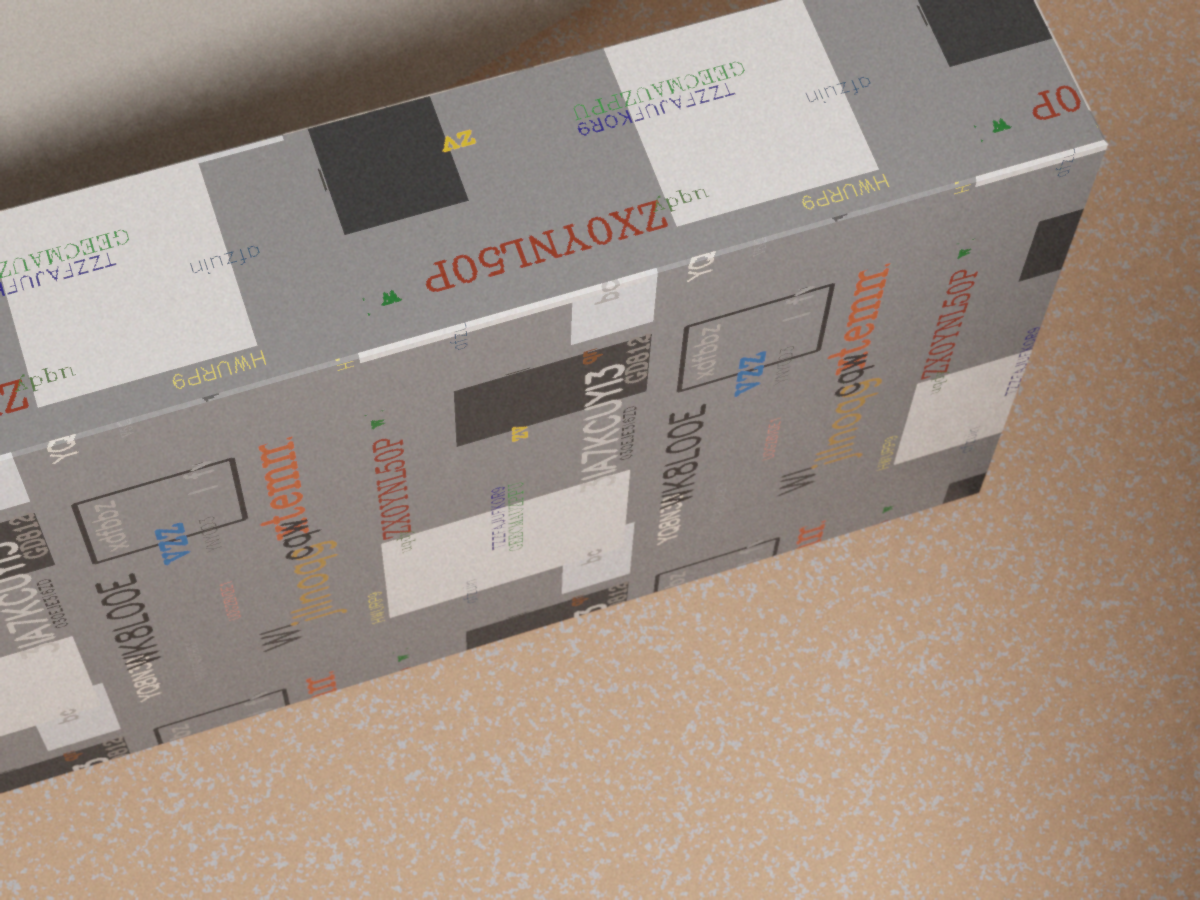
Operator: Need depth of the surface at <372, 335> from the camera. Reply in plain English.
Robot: The surface at <372, 335> sits about 53.2 centimetres away.
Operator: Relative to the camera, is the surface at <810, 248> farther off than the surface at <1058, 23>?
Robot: no
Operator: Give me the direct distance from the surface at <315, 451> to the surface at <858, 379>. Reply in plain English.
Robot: Best guess: 13.7 centimetres.
